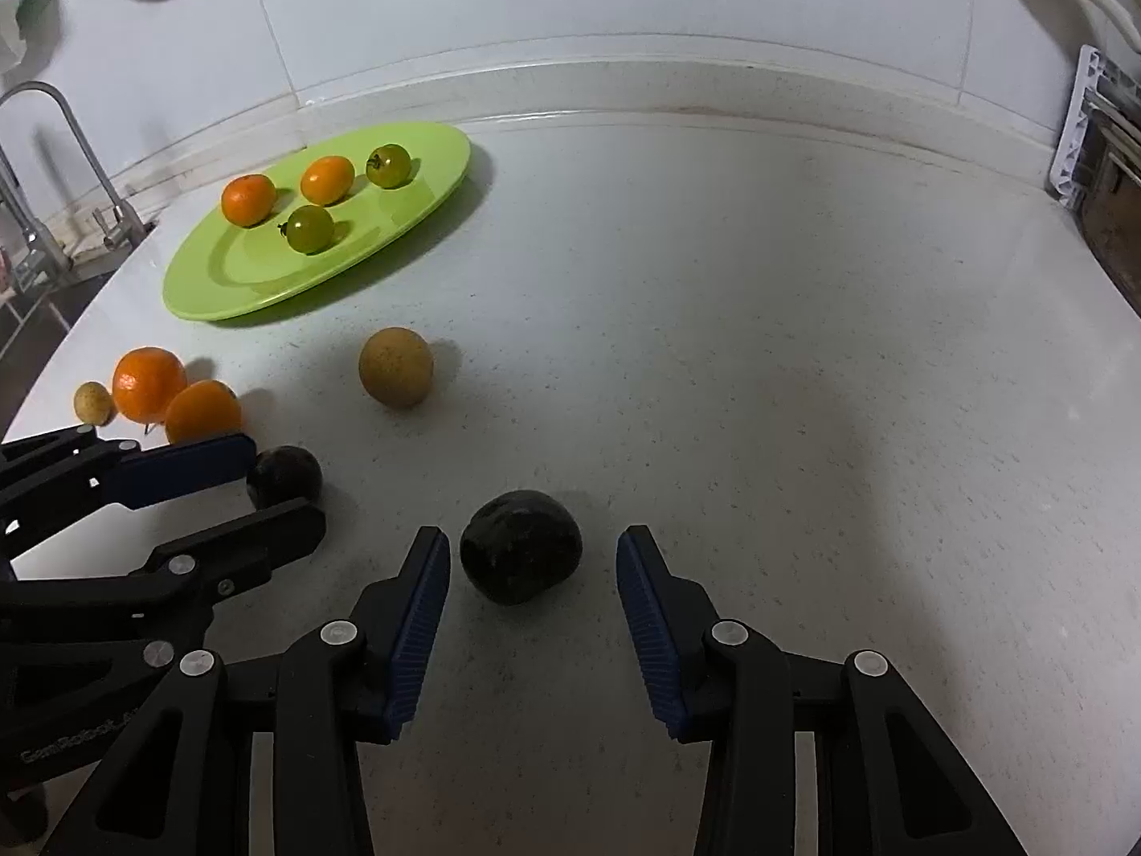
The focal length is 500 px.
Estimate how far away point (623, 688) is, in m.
0.108
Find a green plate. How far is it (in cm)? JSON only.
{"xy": [228, 272], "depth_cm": 25.6}
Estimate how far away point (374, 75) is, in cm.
33.3
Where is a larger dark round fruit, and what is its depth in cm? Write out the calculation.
Position in the image: (518, 547)
Edges: (467, 574), (570, 516)
Apparent span = sqrt((570 - 467)^2 + (574 - 516)^2) = 118 px
Physical span: about 2.9 cm
Depth = focal length * physical span / apparent span = 500 * 2.9 / 118 = 12.3 cm
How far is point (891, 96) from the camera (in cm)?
24.5
